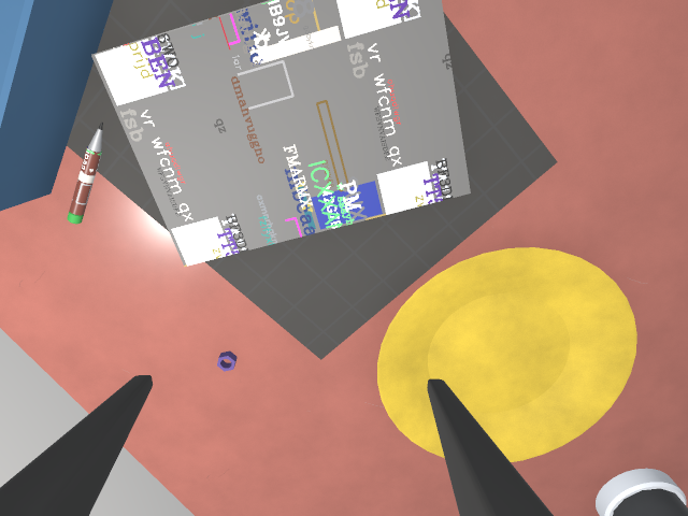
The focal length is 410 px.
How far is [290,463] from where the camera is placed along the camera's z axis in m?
0.451

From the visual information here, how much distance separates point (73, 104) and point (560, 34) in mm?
363

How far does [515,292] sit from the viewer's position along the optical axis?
0.374 meters

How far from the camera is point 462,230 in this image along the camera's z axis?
35.6 cm

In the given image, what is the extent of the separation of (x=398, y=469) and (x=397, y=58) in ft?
1.346

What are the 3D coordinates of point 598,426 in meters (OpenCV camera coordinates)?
(0.271, 0.179, 0.439)

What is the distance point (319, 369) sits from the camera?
406 millimetres

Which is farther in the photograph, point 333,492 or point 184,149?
point 333,492

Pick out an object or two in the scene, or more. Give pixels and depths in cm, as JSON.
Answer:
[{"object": "book", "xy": [290, 119], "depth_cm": 30.4}, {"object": "plate", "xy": [511, 349], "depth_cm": 39.7}, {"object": "nut", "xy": [225, 364], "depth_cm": 39.8}, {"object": "pen", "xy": [86, 177], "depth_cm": 32.4}]

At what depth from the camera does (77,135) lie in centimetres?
32.2

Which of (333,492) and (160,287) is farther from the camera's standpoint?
(333,492)

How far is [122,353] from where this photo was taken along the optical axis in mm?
396

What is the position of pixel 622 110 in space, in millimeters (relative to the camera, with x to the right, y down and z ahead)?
(218, -115, 322)

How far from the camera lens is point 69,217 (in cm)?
33.6

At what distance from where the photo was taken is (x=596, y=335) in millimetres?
384

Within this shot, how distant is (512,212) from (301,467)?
34.5 cm

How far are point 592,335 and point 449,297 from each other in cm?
14.4
